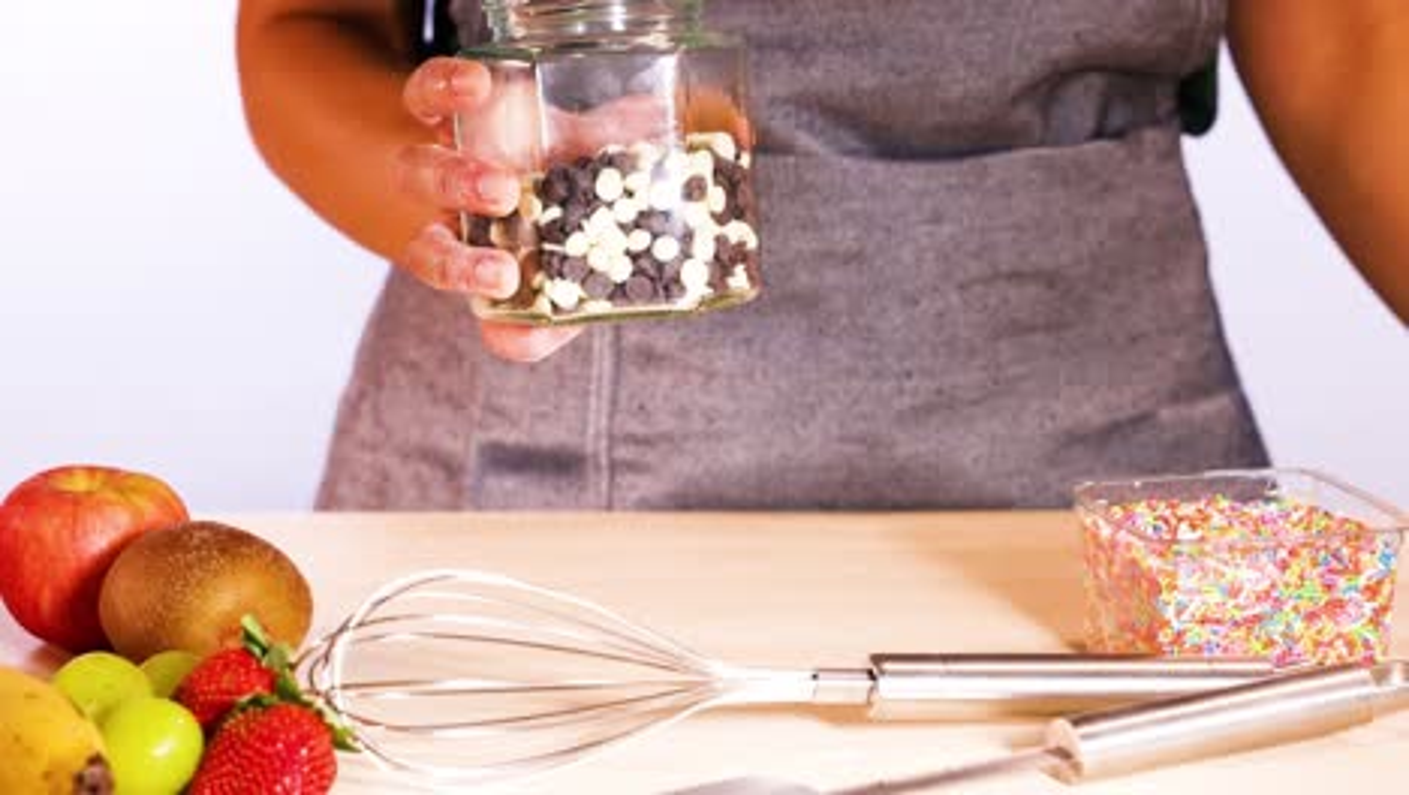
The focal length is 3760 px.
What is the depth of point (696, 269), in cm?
114.0
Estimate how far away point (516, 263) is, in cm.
114.5
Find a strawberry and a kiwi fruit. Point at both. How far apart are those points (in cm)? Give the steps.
Strawberry: at (224, 685), depth ≈ 102.7 cm
Kiwi fruit: at (200, 591), depth ≈ 110.9 cm
Offset in the image plane ≈ 2.8 cm
Depth offset = 110.9 - 102.7 = 8.2 cm
Total distance = √(offset in the image plane² + depth offset²) = √(2.8² + 8.2²) = 8.7 cm
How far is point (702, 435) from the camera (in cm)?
142.2
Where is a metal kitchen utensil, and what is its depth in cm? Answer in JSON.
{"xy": [633, 679], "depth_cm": 112.4}
